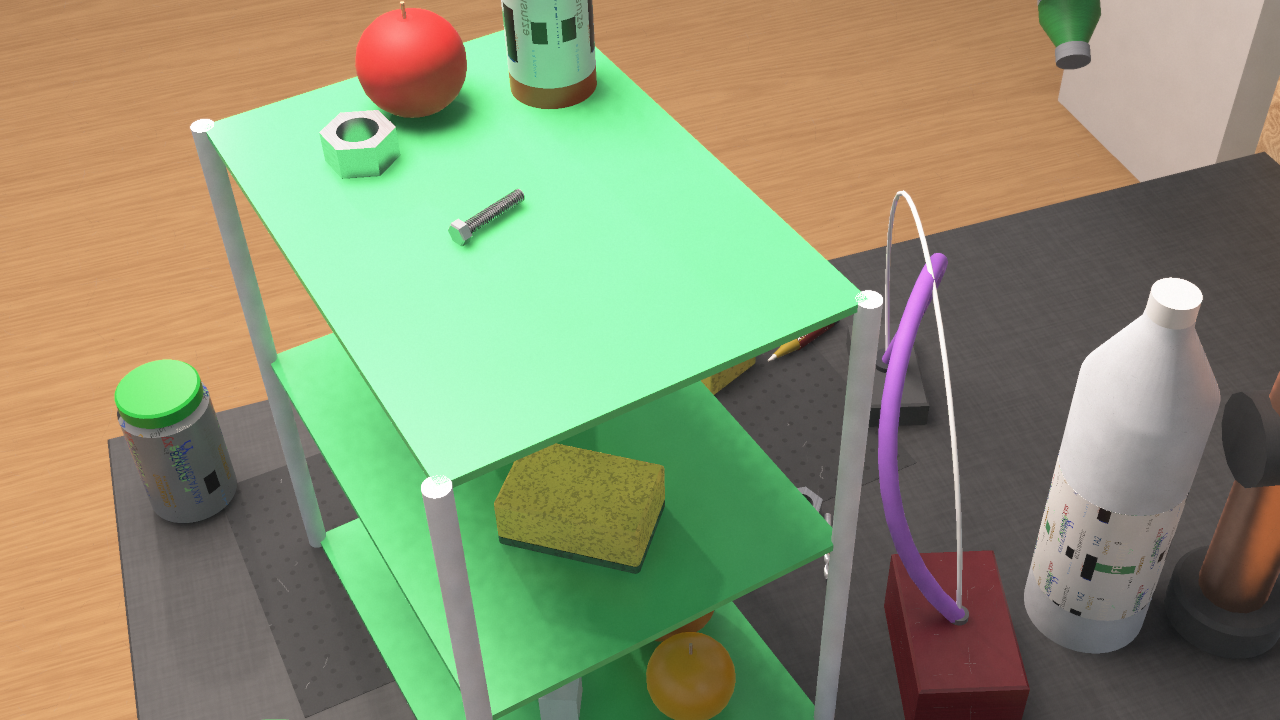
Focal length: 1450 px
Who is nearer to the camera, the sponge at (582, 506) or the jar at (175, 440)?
the sponge
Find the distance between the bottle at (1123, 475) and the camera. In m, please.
0.939 m
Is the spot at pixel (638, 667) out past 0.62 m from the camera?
yep
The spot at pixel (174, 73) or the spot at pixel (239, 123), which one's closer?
the spot at pixel (239, 123)
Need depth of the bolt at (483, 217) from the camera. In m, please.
0.802 m
